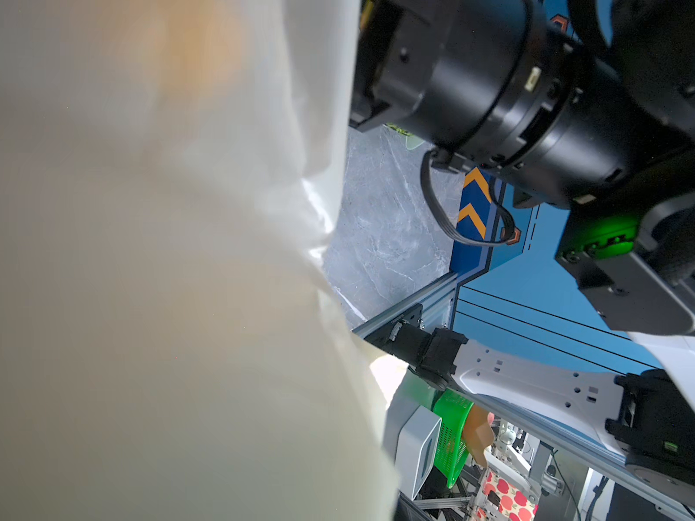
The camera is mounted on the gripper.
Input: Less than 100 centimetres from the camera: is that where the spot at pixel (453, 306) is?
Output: yep
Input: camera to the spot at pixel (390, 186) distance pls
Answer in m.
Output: approximately 0.422 metres
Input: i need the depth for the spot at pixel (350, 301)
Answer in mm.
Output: approximately 418 millimetres
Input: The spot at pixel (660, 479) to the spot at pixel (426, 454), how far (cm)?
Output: approximately 57.5 centimetres
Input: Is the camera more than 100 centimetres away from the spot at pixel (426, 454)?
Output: nope
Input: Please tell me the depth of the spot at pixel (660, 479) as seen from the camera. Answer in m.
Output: approximately 0.249 metres
